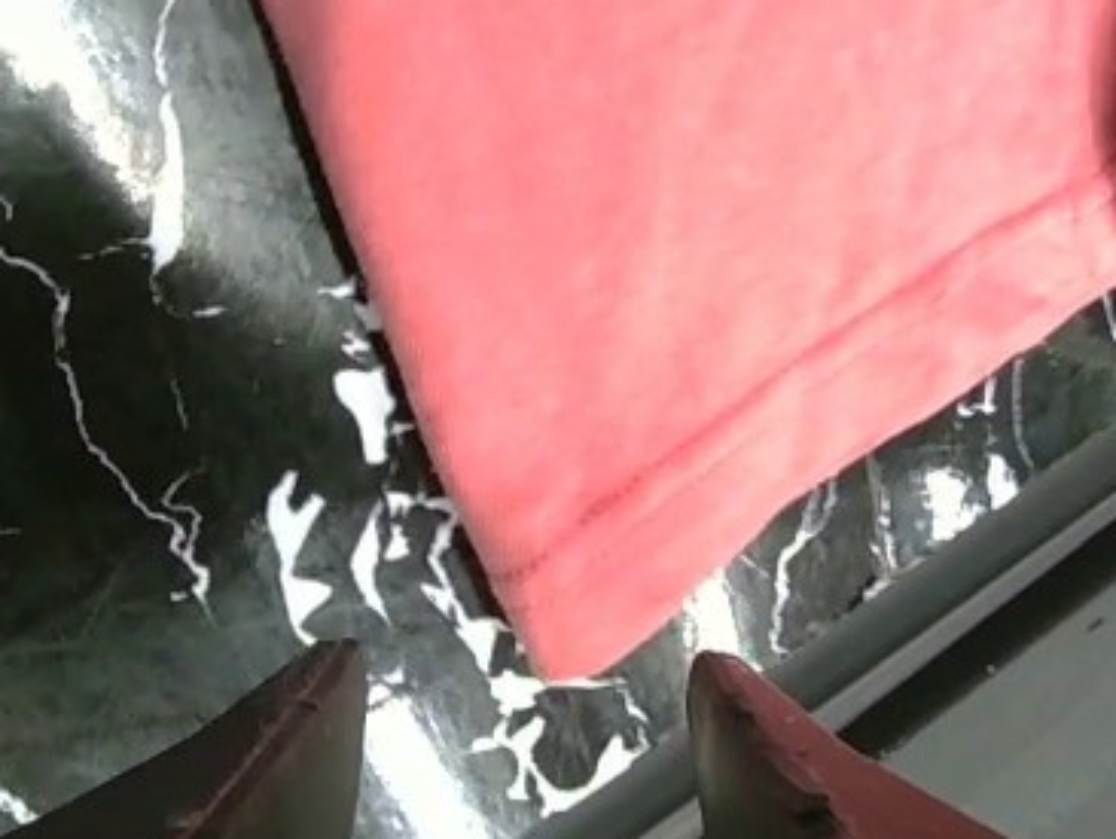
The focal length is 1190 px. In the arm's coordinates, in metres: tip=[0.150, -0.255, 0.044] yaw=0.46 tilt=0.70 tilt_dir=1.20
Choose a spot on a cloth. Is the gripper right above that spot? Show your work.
Cloth: pixel (742, 114)
Where the gripper would land: (405, 580)
Offset right in the image ≈ 0.054 m
Offset up in the image ≈ 0.065 m
Image right, in the arm's axes = (cos(yaw), sin(yaw)) = (cos(0.46), sin(0.46)) = (0.896, 0.444)
Image up, in the arm's axes = (-sin(yaw), cos(yaw)) = (-0.444, 0.896)
Move = offset right × image right + offset up × image up = 0.054 × (0.896, 0.444) + 0.065 × (-0.444, 0.896) = (0.020, 0.082) m
Target = tip + move = (0.150, -0.255) + (0.020, 0.082) = (0.170, -0.173) m
Length of the move = √(0.020² + 0.082²) = 0.084 m
Lined up (within 0.02 m)? 0.084 ≥ 0.02, so no
